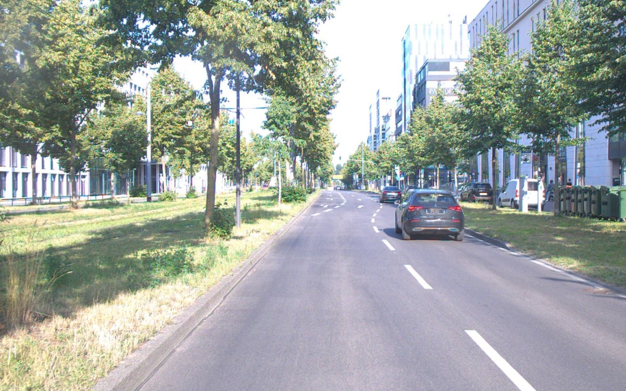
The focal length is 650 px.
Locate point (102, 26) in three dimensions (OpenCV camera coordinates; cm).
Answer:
(-472, -363, 1482)

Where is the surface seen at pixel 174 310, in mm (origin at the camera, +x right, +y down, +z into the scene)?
(-1496, 1187, 7130)

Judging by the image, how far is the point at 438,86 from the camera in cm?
5495

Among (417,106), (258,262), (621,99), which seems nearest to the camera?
(258,262)

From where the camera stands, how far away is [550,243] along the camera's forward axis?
15940 mm

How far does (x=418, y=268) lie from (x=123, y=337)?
24.8 ft

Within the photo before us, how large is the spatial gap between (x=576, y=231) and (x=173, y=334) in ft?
51.2

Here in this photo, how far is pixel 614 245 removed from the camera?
48.9 feet

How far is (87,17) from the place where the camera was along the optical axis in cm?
1478

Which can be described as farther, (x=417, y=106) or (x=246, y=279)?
(x=417, y=106)

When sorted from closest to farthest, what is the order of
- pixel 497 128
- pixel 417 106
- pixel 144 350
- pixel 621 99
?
pixel 144 350 < pixel 621 99 < pixel 497 128 < pixel 417 106

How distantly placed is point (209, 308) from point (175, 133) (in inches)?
1907

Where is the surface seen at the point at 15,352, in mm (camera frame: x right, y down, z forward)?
(-2316, 1164, 5195)

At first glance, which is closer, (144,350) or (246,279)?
(144,350)

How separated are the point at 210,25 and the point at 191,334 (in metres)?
8.30

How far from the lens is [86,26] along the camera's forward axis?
14.6m

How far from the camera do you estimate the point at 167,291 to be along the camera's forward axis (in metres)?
8.18

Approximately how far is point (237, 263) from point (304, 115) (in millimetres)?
32994

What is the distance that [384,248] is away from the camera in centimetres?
1591

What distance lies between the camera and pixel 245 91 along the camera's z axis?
17223mm

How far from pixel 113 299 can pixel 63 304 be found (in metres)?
0.54

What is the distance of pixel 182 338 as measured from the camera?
639 centimetres

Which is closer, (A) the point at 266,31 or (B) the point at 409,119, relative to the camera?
(A) the point at 266,31
